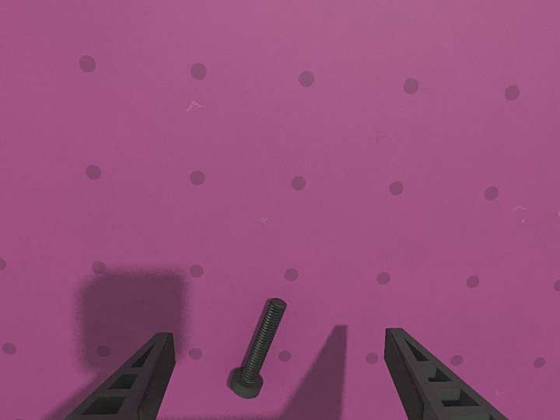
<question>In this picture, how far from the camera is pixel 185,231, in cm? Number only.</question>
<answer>19.2</answer>
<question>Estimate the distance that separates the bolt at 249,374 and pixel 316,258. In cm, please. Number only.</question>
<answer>6.3</answer>
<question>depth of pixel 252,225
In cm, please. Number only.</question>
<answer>19.3</answer>
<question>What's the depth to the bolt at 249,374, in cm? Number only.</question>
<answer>20.2</answer>
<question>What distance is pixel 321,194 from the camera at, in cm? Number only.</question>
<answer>19.0</answer>
